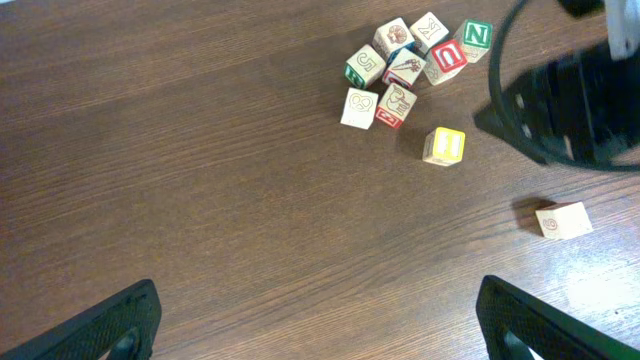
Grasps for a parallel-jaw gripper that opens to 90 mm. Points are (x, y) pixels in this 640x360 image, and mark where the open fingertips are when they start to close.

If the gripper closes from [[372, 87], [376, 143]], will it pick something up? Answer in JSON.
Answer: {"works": false, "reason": "blocked"}

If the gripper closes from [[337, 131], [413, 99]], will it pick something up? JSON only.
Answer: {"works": false, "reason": "blocked"}

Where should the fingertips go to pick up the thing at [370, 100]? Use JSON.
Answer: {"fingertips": [[337, 104], [413, 117]]}

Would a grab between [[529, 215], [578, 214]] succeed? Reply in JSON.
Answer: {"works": true}

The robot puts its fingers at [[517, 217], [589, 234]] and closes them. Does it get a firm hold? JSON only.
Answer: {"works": true}

